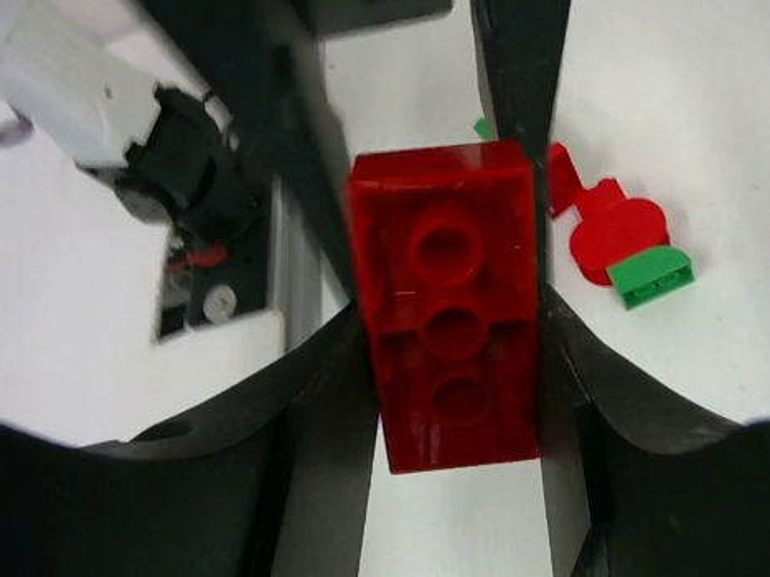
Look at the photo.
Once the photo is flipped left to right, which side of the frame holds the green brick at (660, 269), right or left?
Left.

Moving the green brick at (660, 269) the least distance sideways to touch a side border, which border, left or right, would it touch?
Right.

